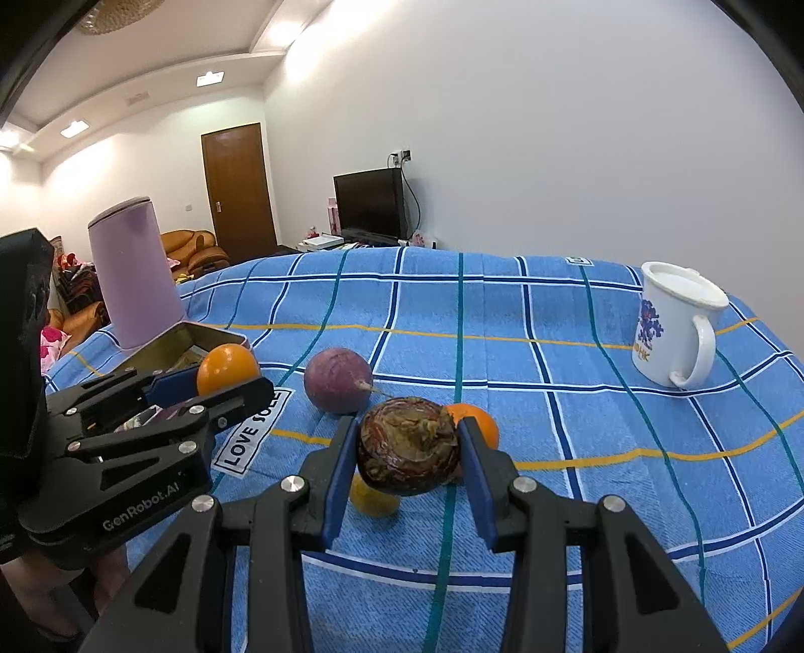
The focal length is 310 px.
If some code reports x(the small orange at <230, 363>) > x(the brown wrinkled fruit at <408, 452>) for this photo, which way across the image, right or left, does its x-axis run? Left.
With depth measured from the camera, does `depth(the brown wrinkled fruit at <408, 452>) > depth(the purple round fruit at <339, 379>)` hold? No.
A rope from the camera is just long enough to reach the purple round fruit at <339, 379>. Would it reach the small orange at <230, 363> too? Yes.
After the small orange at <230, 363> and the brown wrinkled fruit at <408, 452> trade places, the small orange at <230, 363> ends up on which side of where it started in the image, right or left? Right.
